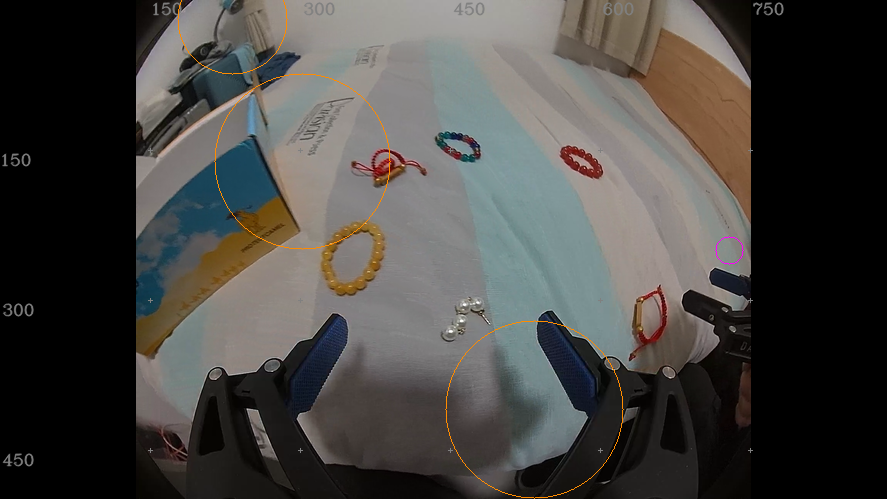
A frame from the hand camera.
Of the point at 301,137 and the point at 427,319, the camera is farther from the point at 301,137.
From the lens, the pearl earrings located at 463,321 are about 7 inches away.
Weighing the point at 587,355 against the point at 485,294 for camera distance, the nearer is the point at 587,355.
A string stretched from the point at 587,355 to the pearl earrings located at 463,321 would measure 4 inches.
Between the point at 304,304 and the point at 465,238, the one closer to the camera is the point at 304,304.
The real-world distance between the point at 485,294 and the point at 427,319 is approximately 2 inches.
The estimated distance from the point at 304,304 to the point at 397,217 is 5 inches.
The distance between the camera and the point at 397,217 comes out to 9 inches.
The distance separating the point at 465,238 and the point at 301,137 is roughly 13 inches.
